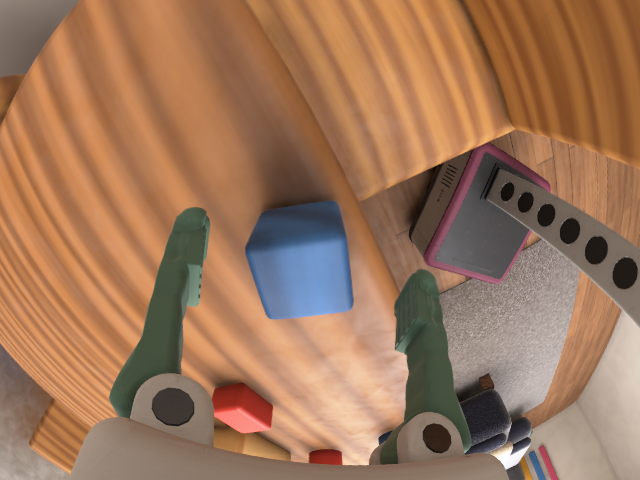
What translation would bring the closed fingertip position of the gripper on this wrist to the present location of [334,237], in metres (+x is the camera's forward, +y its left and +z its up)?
(-0.011, -0.012, 0.013)

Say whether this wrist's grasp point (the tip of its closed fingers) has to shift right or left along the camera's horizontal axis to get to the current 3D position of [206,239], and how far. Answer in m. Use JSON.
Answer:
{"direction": "left", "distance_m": 0.047}

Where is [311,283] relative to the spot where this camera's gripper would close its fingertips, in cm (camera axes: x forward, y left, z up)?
(0.0, -0.1, -1.0)

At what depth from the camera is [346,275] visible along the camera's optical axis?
13.4 cm

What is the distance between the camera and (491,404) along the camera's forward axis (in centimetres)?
130.4

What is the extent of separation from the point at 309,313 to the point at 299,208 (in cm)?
6.0

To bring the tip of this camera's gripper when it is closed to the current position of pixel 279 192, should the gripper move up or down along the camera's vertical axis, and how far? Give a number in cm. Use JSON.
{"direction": "up", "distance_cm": 4.1}

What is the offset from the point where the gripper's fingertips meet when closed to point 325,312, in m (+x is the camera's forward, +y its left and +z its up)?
(0.009, -0.008, -0.027)

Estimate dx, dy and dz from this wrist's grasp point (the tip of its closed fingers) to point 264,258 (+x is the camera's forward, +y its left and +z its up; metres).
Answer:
(-0.007, 0.021, 0.003)

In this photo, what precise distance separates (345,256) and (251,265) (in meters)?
0.046

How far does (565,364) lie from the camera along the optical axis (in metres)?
1.705

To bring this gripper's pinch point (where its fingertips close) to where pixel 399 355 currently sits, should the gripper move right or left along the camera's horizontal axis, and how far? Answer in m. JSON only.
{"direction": "right", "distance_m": 0.081}

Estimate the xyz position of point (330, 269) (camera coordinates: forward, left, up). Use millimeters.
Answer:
(131, -5, -14)

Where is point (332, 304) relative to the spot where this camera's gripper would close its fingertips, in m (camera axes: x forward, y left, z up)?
(0.006, -0.012, -0.022)

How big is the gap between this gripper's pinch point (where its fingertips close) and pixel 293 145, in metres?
0.069

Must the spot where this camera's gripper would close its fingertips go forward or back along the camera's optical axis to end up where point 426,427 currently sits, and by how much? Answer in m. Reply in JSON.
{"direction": "back", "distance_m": 0.079}

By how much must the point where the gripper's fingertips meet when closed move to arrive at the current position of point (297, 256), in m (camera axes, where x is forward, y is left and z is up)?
(-0.007, 0.005, 0.004)

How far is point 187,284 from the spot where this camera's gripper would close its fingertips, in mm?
62

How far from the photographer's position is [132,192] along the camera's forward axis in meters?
0.160

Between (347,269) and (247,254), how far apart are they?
4.9cm
